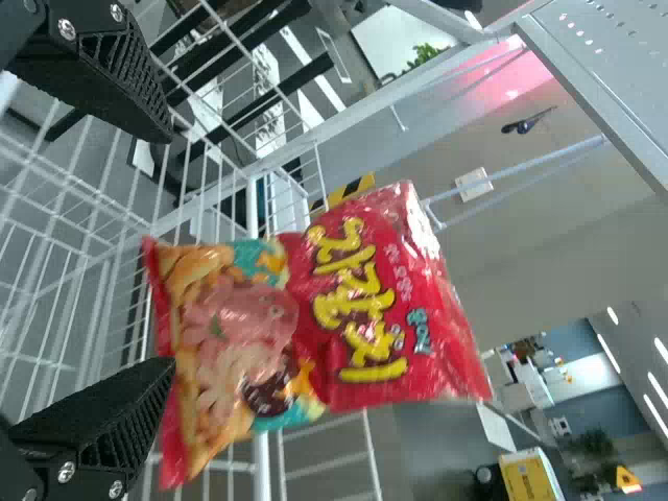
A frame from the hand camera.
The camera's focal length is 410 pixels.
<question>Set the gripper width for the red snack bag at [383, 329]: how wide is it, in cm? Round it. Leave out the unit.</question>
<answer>13</answer>
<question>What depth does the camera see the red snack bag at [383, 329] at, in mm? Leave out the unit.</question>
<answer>266</answer>
